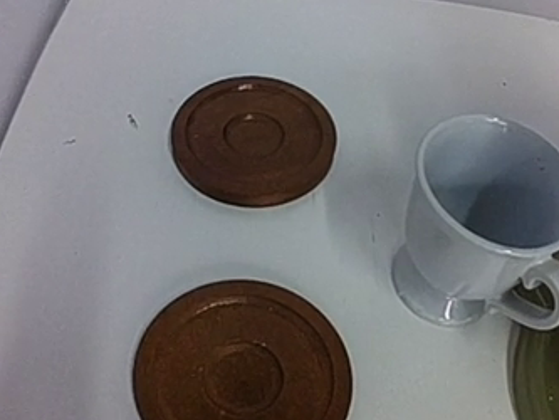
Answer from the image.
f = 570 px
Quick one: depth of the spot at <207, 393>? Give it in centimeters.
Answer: 27.3 cm
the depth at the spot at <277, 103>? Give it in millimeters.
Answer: 395 mm
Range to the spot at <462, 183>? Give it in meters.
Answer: 0.305 m
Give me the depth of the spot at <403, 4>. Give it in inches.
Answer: 19.8 in
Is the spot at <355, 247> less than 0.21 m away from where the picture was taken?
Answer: no
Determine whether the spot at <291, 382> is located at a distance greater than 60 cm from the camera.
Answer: no
